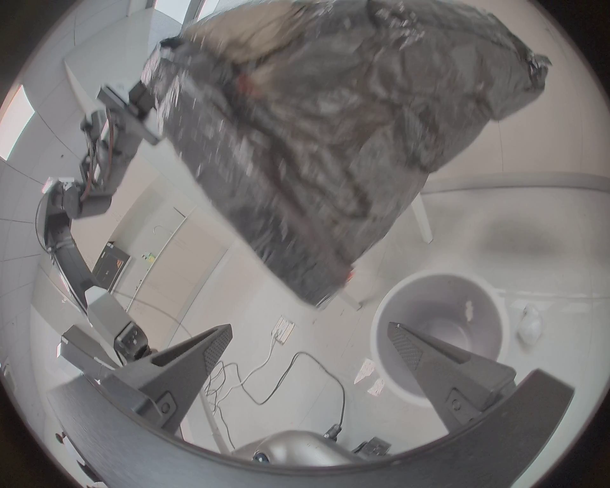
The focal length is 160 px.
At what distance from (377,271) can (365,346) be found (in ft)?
0.942

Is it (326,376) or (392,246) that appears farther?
(392,246)

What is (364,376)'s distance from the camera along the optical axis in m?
0.390

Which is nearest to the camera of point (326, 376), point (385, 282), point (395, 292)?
point (395, 292)

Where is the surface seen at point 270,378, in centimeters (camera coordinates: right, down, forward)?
(-14.6, 56.9, 56.9)

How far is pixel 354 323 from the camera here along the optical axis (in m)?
0.537

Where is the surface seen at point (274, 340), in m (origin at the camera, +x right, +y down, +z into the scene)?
(-0.145, 0.460, 0.710)

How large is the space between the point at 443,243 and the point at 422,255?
92mm

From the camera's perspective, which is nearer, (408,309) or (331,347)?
(408,309)

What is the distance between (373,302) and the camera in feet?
1.790

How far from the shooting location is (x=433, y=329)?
34.5 cm

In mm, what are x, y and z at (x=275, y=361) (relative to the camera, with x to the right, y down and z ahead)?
(-130, 514, 624)

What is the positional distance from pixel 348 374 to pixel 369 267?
410 mm

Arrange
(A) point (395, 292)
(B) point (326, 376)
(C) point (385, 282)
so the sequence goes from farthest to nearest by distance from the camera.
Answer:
(C) point (385, 282), (B) point (326, 376), (A) point (395, 292)

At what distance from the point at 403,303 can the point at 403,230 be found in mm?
448

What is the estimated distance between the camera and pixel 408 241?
59.9 cm

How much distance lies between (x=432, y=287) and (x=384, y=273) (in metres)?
0.317

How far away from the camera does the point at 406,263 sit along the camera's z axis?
552mm

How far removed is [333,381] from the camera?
431mm

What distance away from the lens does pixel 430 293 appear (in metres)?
0.293

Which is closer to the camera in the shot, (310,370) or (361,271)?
(310,370)

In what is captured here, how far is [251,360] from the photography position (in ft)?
2.311

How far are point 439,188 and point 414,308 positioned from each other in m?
0.622
